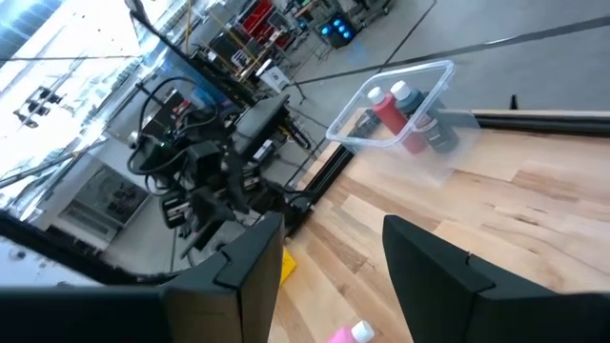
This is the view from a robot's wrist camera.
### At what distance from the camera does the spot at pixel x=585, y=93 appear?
1470 mm.

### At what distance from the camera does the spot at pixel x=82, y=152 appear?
4491 mm.

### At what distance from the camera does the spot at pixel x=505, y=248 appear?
408 mm.

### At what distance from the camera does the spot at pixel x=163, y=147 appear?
524 mm.

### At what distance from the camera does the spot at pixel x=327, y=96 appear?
4108 mm.

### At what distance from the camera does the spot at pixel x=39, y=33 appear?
3437 mm.

